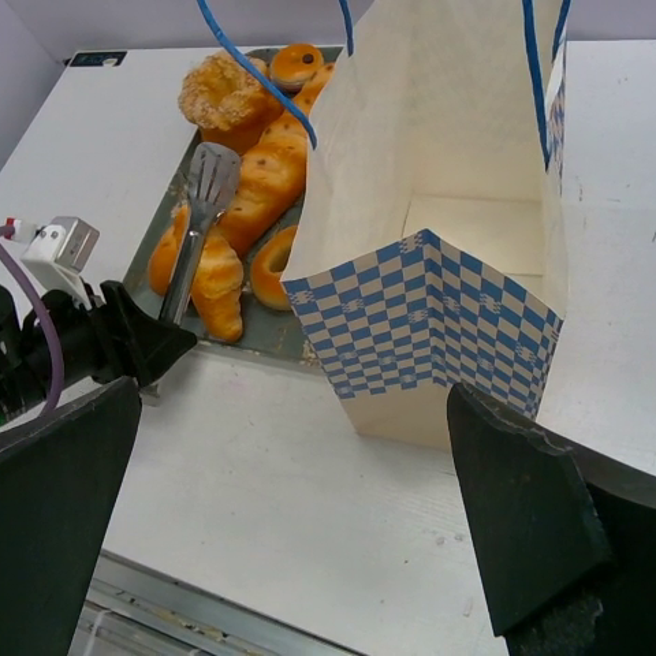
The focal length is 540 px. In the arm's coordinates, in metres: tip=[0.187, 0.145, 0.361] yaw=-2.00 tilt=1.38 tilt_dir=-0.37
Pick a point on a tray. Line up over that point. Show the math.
Tray: pixel (272, 334)
Spot straight below the gripper: (419, 542)
Gap right in the image ≈ -0.136 m
Gap up in the image ≈ 0.210 m
Image right, in the arm's axes = (cos(yaw), sin(yaw)) = (cos(-2.00), sin(-2.00)) = (-0.416, -0.909)
Image up, in the arm's axes = (-sin(yaw), cos(yaw)) = (0.909, -0.416)
Move = gap right × image right + gap up × image up = -0.136 × (-0.416, -0.909) + 0.210 × (0.909, -0.416) = (0.247, 0.036) m
Target = tip + move = (0.187, 0.145) + (0.247, 0.036) = (0.434, 0.181) m
Length of the move = √(0.247² + 0.036²) = 0.250 m
Lined up already (within 0.02 m)? 0.250 ≥ 0.02, so no
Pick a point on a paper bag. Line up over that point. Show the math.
Paper bag: pixel (427, 276)
Spot straight below the gripper: (419, 542)
Gap right in the image ≈ 0.037 m
Gap up in the image ≈ 0.105 m
Image right, in the arm's axes = (cos(yaw), sin(yaw)) = (cos(-2.00), sin(-2.00)) = (-0.416, -0.909)
Image up, in the arm's axes = (-sin(yaw), cos(yaw)) = (0.909, -0.416)
Move = gap right × image right + gap up × image up = 0.037 × (-0.416, -0.909) + 0.105 × (0.909, -0.416) = (0.080, -0.077) m
Target = tip + move = (0.187, 0.145) + (0.080, -0.077) = (0.267, 0.068) m
Length of the move = √(0.080² + (-0.077)²) = 0.111 m
Lined up already (within 0.02 m)? 0.111 ≥ 0.02, so no
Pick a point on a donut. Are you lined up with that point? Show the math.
Donut: pixel (268, 265)
Spot straight below the gripper: (419, 542)
Gap right in the image ≈ -0.129 m
Gap up in the image ≈ 0.269 m
Image right, in the arm's axes = (cos(yaw), sin(yaw)) = (cos(-2.00), sin(-2.00)) = (-0.416, -0.909)
Image up, in the arm's axes = (-sin(yaw), cos(yaw)) = (0.909, -0.416)
Move = gap right × image right + gap up × image up = -0.129 × (-0.416, -0.909) + 0.269 × (0.909, -0.416) = (0.298, 0.005) m
Target = tip + move = (0.187, 0.145) + (0.298, 0.005) = (0.485, 0.150) m
Length of the move = √(0.298² + 0.005²) = 0.298 m
Lined up (within 0.02 m)? 0.298 ≥ 0.02, so no
